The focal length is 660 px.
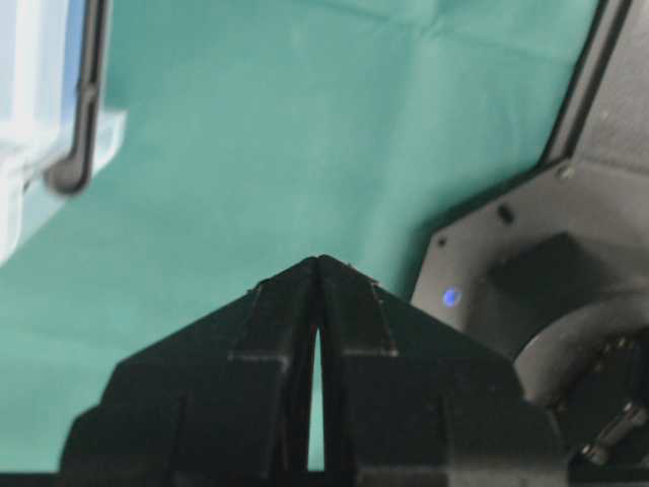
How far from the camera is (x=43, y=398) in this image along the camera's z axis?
1.500 ft

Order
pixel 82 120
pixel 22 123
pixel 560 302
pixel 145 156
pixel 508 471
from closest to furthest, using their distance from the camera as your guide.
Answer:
pixel 508 471 → pixel 22 123 → pixel 82 120 → pixel 560 302 → pixel 145 156

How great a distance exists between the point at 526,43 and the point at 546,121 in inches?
1.83

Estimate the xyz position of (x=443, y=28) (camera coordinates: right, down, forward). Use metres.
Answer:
(0.068, -0.125, 0.367)

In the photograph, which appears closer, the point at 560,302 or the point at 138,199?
the point at 560,302

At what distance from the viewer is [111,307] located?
0.433 meters

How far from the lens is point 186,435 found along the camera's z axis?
0.079 meters

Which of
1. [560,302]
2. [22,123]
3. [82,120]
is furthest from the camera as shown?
[560,302]

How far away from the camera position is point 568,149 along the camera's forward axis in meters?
0.383

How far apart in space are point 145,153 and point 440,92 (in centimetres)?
17.8

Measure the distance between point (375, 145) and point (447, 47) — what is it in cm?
6.8

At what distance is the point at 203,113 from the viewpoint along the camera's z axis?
0.386 meters

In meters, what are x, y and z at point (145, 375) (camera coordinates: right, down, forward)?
(-0.023, 0.016, 0.087)

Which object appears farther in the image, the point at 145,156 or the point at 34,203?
the point at 145,156

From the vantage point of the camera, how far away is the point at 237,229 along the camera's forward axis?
0.412m

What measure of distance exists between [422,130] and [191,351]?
31.4 cm

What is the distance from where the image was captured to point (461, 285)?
1.341ft

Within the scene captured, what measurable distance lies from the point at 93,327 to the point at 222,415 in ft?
1.263

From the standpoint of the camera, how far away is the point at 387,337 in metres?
0.101

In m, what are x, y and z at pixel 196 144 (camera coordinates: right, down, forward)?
(-0.074, -0.065, 0.393)

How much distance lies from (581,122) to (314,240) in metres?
0.172

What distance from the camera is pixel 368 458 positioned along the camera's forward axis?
7.7 cm

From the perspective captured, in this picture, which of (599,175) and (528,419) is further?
(599,175)
